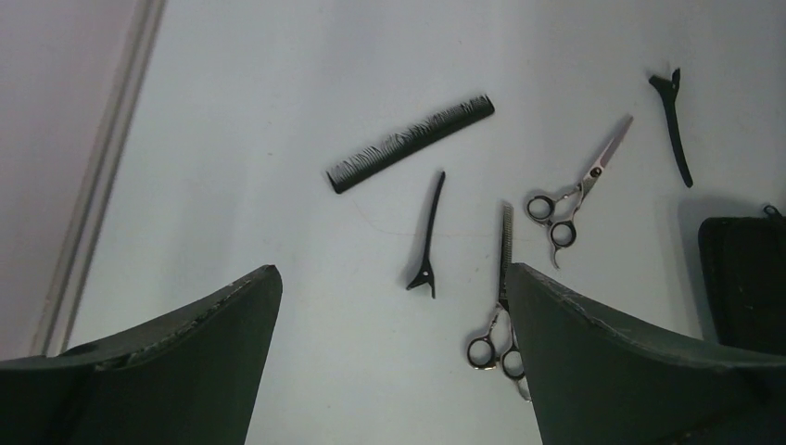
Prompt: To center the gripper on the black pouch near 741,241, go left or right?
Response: Right

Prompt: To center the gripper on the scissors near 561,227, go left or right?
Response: Right

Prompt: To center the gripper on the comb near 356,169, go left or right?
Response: Left

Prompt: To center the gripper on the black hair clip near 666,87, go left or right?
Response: Right

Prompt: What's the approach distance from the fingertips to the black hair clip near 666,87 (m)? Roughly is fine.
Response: About 0.27 metres

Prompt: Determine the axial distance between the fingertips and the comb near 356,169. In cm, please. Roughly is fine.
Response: About 20 centimetres

